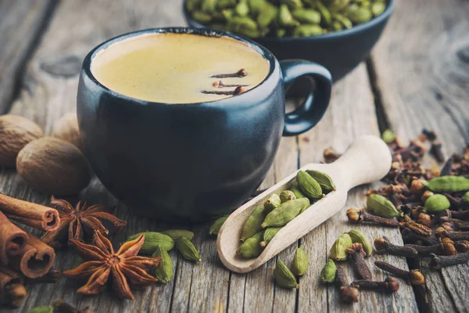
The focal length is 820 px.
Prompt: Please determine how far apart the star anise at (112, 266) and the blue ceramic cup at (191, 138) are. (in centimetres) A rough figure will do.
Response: 5 cm.

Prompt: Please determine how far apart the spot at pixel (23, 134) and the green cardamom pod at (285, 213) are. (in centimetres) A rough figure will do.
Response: 12 cm.

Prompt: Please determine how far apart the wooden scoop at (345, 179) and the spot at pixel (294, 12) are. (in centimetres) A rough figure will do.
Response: 11 cm.

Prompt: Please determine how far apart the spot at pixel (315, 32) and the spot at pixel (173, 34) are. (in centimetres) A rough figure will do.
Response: 8 cm.

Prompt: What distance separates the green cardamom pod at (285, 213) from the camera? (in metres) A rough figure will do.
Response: 0.30 m.

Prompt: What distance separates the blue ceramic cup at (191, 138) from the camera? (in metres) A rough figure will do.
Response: 0.29 m.

